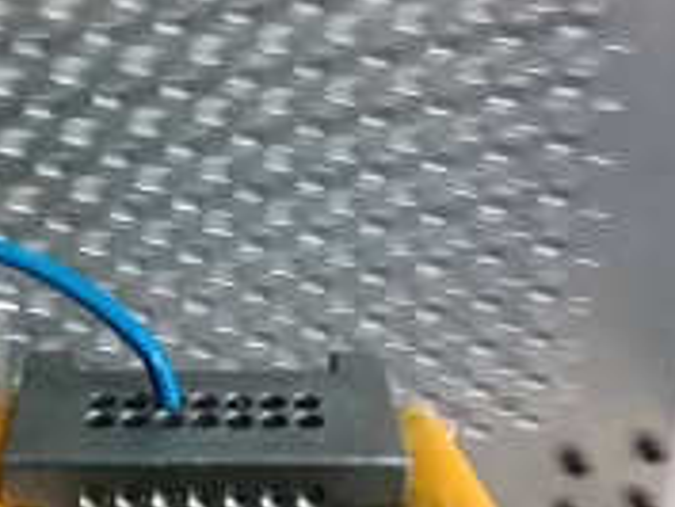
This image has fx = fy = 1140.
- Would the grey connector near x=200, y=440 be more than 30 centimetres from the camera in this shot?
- nope
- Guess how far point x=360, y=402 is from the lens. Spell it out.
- twelve centimetres
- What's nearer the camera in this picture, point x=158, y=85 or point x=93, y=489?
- point x=93, y=489
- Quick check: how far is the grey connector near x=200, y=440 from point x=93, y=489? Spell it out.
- one centimetre
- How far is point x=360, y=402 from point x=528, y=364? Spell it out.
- thirty centimetres
